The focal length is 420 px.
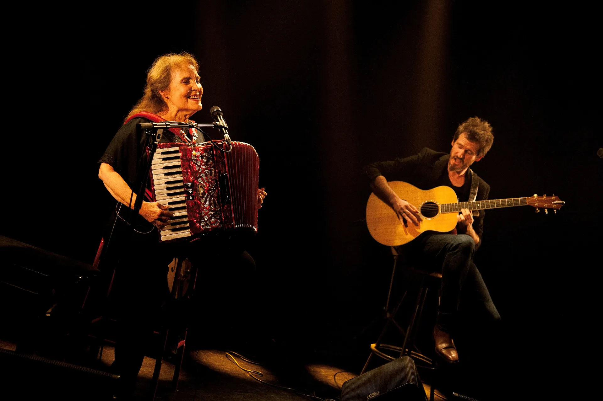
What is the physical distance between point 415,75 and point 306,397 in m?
2.94

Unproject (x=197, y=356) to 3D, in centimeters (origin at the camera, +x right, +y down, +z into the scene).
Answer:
(-77, 116, 311)

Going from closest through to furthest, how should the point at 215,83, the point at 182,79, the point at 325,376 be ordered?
the point at 182,79 < the point at 325,376 < the point at 215,83

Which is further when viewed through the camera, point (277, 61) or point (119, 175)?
point (277, 61)

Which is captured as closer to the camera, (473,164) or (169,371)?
(169,371)

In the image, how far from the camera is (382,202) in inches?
137

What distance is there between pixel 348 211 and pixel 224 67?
1.73 metres

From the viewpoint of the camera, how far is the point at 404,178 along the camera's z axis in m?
3.62

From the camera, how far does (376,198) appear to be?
3.54 meters

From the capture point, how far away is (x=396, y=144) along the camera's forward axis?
3961 mm

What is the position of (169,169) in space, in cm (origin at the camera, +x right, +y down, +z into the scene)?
(-65, -15, 207)

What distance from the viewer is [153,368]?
269 cm

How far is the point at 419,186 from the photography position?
11.5ft

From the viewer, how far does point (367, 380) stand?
7.14 feet

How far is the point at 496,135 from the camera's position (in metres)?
3.79

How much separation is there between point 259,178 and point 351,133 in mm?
976

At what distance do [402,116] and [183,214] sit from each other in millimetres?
2579

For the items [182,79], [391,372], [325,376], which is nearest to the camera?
[391,372]

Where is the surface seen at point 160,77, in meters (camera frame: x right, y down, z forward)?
(-0.89, -0.78, 2.67)

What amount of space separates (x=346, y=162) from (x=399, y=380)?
7.69 feet

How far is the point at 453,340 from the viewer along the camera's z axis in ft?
11.3

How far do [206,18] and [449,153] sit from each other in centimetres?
245
